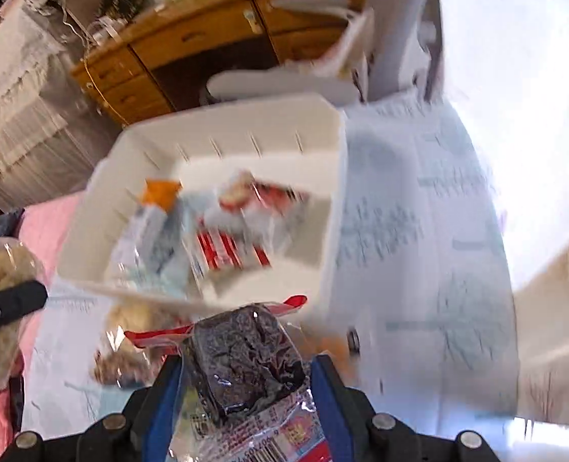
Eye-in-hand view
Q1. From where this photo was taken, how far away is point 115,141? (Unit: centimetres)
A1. I'd estimate 141.1 centimetres.

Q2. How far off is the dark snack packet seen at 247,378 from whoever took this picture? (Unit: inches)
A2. 4.3 inches from the camera.

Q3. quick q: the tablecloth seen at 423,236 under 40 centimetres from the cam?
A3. yes

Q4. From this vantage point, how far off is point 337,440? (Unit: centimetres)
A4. Looks like 7.5 centimetres.

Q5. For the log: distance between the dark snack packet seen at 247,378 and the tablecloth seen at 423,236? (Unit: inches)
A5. About 10.4 inches, straight-line.

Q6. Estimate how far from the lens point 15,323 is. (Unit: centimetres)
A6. That's 11.6 centimetres.

